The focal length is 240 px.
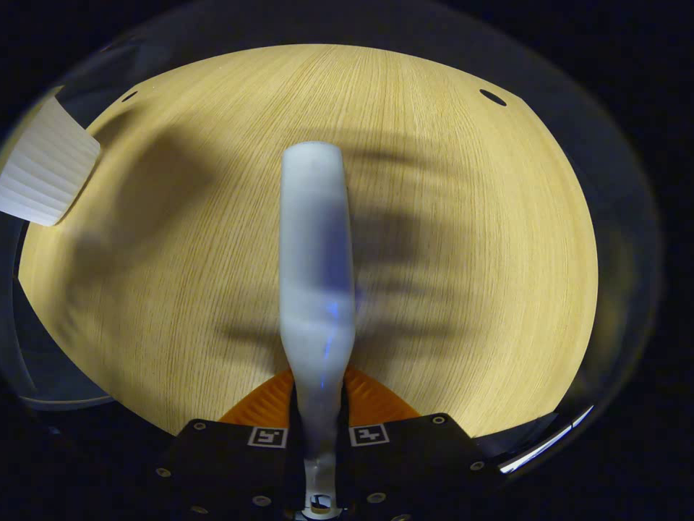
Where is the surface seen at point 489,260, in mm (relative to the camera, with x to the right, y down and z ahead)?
(106, 0, 148)

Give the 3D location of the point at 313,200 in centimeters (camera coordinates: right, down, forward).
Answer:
(-1.5, -3.2, 10.4)

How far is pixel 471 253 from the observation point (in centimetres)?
14.8

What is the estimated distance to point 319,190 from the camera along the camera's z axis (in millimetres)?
106

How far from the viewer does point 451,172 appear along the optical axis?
0.16 meters

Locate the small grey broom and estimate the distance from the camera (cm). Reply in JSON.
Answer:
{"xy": [314, 253], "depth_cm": 9.8}

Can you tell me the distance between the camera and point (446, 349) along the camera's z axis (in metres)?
0.14

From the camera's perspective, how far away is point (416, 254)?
0.479 feet

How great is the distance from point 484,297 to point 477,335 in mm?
31

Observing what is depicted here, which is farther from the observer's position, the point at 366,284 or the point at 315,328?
the point at 366,284

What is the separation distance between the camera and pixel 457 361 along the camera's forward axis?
0.13 meters

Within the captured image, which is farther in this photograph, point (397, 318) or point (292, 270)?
point (397, 318)

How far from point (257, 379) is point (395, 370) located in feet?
0.30

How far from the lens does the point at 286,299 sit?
96mm

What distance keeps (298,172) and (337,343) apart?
0.09m

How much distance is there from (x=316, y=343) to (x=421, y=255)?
0.09 meters

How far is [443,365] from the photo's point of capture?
0.438ft

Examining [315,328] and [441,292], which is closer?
[315,328]
